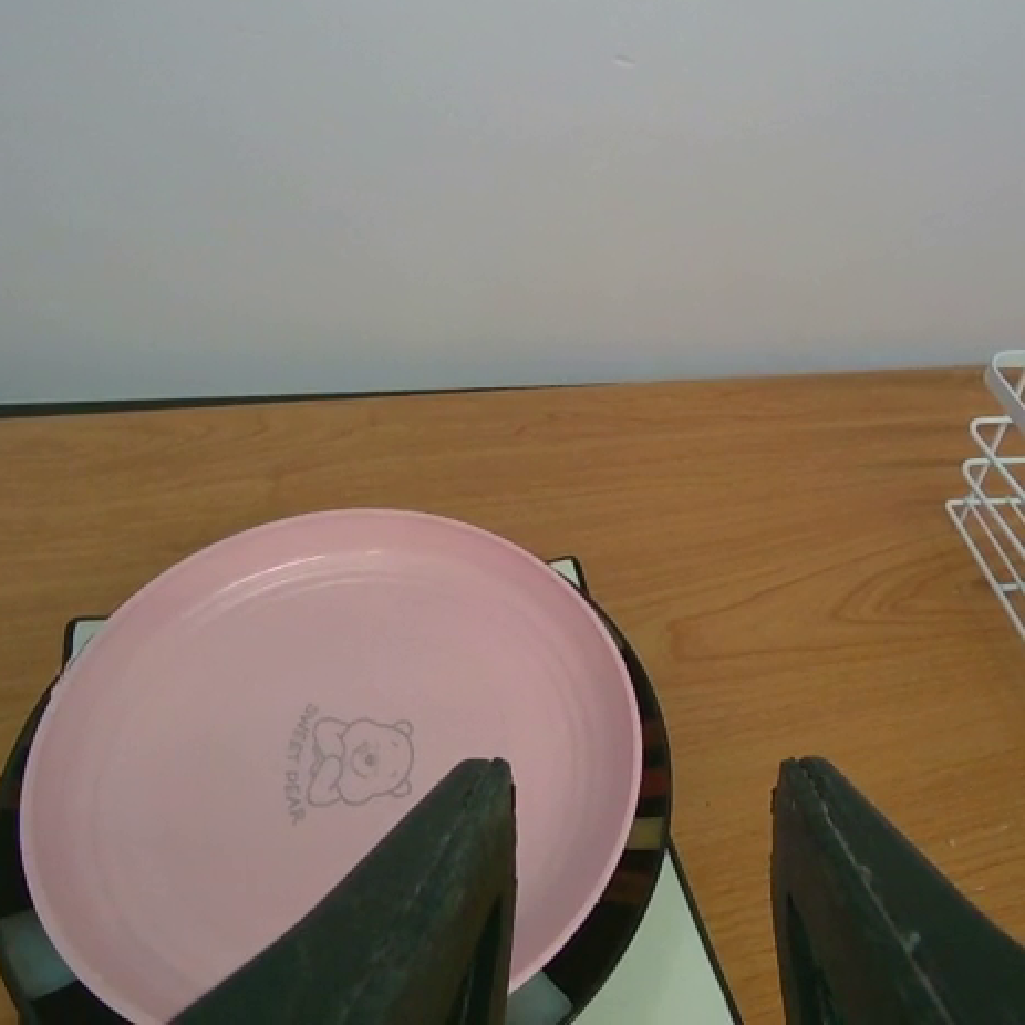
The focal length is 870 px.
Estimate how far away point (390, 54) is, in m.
0.403
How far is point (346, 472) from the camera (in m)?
0.466
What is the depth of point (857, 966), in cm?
6.4
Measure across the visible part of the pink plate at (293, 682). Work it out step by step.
True span ≈ 19.8 cm
Opposite edges: (23, 786), (638, 731)
Apparent span = √((638 − 23)² + (786 − 731)²) = 617 px
